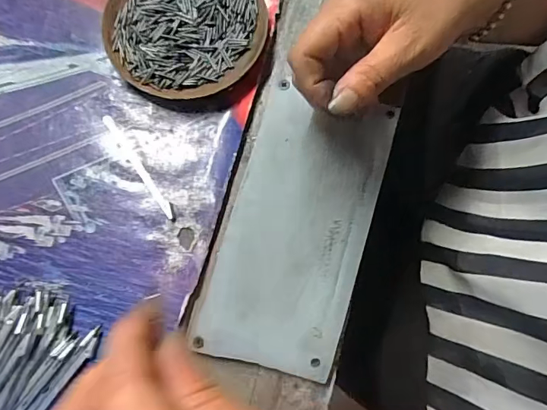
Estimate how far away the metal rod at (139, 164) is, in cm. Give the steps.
Endpoints: (103, 116), (174, 219)
Physical size ~ 8.9 cm
Size in pixels = sqrt((174 - 103)**2 + (219 - 116)**2) = 125 px
Focal length ~ 450 px
Distance from the camera = focal length * physical size / size in pixels = 450 * 8.9 / 125 = 32.0 cm
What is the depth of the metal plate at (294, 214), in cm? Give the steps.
Endpoints: (285, 79), (213, 354)
Physical size ~ 19.7 cm
Size in pixels = sqrt((285 - 213)**2 + (354 - 79)**2) = 284 px
Distance from the camera = focal length * physical size / size in pixels = 450 * 19.7 / 284 = 31.2 cm
